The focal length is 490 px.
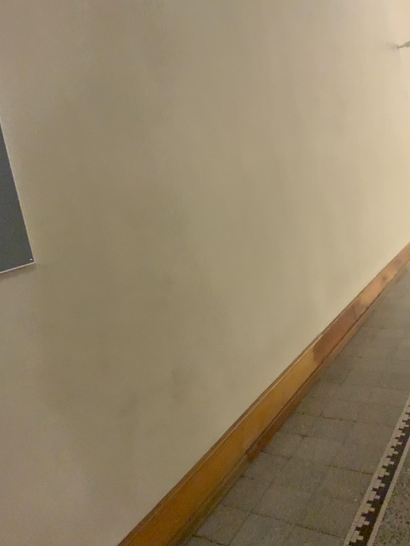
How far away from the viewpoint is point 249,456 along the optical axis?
2.39 metres

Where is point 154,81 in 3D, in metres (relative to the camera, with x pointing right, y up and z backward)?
(-0.20, 0.77, -1.94)

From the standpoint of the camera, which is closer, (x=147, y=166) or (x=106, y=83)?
(x=106, y=83)

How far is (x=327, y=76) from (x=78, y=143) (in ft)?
8.53

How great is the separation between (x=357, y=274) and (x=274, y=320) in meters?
1.63

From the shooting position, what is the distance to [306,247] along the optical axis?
315 cm

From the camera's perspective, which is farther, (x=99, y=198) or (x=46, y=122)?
(x=99, y=198)

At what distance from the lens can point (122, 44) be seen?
1778 mm

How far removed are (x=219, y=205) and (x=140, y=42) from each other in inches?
31.6

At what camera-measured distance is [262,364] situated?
8.68 ft

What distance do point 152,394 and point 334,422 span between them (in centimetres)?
117

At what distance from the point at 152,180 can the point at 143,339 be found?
0.62 meters

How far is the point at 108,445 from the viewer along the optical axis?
1.70 m

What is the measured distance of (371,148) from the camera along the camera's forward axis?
449 cm

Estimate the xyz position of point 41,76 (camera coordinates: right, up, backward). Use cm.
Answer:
(-50, 60, -149)

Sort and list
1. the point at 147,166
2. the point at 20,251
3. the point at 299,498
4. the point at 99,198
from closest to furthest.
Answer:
the point at 20,251 < the point at 99,198 < the point at 147,166 < the point at 299,498

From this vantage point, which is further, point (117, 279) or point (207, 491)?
point (207, 491)

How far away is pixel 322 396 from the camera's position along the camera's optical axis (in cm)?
288

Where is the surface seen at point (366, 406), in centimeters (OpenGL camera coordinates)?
(89, -73, -270)

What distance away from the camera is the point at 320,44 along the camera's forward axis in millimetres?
3489

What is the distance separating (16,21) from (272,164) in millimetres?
1661

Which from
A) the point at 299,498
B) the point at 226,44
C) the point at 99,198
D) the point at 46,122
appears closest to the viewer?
the point at 46,122

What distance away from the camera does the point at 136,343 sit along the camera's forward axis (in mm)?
1825
